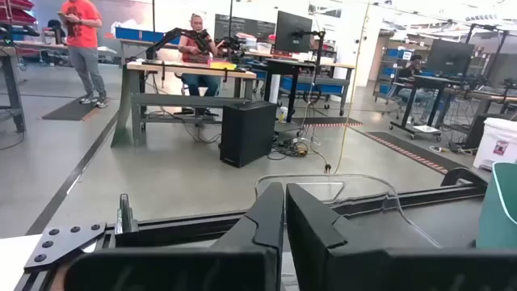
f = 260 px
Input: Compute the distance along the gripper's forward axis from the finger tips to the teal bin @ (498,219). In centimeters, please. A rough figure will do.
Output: 16
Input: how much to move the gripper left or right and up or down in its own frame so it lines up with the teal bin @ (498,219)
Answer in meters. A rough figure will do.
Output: right 0.26, down 0.12
